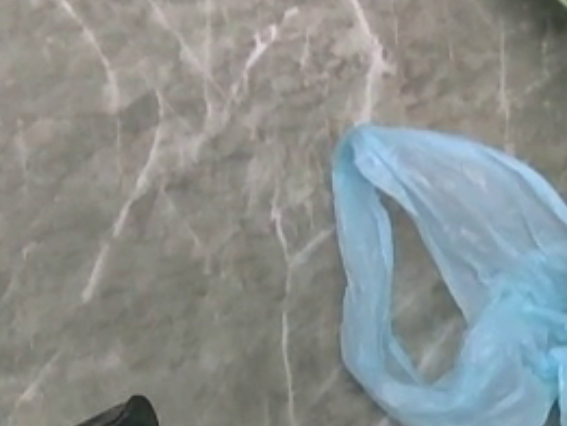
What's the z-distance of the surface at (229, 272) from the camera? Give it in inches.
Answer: Roughly 14 inches
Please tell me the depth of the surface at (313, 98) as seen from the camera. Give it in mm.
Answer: Roughly 402 millimetres
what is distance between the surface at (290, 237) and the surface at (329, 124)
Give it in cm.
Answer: Roughly 6 centimetres
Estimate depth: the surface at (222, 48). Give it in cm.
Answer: Roughly 40 centimetres
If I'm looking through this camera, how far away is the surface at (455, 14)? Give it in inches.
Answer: Roughly 17 inches
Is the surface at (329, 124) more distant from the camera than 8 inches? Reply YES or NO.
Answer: YES
